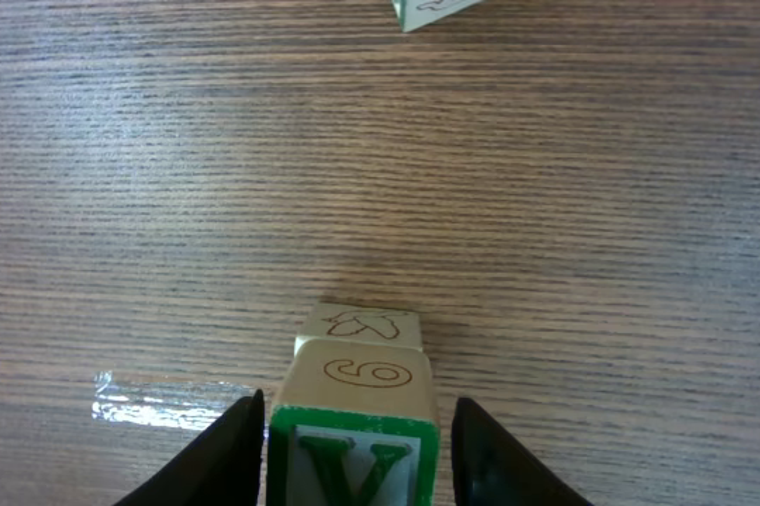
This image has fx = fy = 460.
- Tell the distance of the fingers tips to the cube at pixel (x=353, y=443). Answer in a sentence.
- That's about 0.6 in.
